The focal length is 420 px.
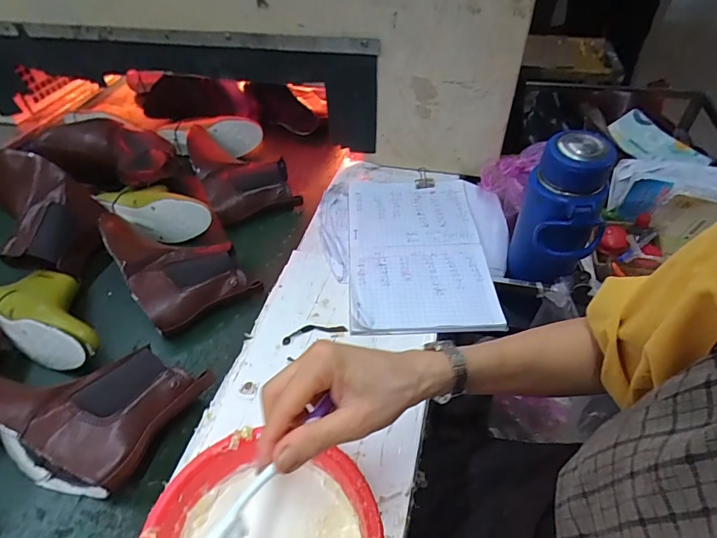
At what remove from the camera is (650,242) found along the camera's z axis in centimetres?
67.3

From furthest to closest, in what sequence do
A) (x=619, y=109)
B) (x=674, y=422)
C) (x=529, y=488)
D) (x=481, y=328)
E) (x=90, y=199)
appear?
(x=619, y=109)
(x=90, y=199)
(x=481, y=328)
(x=529, y=488)
(x=674, y=422)

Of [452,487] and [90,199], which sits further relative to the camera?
[90,199]

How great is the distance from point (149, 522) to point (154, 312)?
290mm

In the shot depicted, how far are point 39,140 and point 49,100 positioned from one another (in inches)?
17.13

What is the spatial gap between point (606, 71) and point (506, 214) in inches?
39.74

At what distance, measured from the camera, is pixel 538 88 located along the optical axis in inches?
43.40

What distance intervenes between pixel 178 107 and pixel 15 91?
1.173ft

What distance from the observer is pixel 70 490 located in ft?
1.52

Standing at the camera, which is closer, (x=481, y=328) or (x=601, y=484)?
(x=601, y=484)

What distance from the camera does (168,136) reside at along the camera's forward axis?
909 mm

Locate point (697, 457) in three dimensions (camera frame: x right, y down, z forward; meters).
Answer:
(0.155, 0.086, 0.194)

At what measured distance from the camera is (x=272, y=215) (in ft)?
2.53

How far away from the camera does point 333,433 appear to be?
29.2 cm

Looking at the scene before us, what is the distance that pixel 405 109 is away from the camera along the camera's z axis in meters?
0.73

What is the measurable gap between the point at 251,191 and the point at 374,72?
293mm

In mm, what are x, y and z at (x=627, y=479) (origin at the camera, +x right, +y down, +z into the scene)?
(145, 113, 228)

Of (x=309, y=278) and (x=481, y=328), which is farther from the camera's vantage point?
(x=309, y=278)

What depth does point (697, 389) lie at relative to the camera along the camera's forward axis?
8.50 inches

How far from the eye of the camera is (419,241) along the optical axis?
2.177 feet

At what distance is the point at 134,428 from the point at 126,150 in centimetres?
55.7

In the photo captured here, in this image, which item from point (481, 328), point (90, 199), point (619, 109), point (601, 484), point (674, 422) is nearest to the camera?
point (674, 422)

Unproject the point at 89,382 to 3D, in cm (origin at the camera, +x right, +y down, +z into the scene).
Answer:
(-29.9, 12.6, 47.1)
